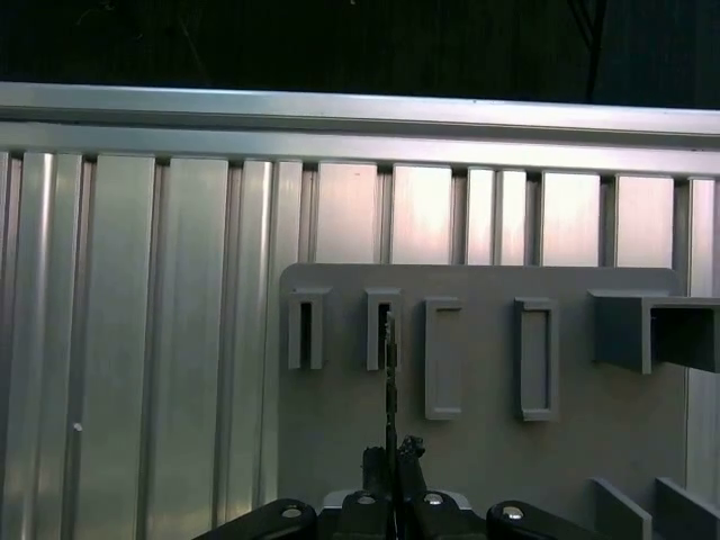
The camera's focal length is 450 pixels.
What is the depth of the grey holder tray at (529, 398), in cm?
22.9
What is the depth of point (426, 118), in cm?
23.1
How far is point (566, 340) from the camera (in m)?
0.225
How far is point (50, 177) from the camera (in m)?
0.232
